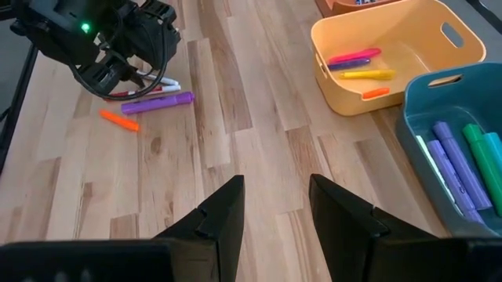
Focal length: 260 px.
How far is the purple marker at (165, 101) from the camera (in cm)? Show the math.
Actual span ~ 12.1 cm
Edge pixels: (121, 110), (194, 96)
Span in the image = sqrt((194 - 121)**2 + (110 - 96)**2) = 74 px
Distance = focal length * actual span / span in the image = 260 * 12.1 / 74 = 42.5 cm
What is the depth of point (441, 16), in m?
0.37
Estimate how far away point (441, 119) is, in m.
0.36
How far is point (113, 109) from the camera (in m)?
0.44
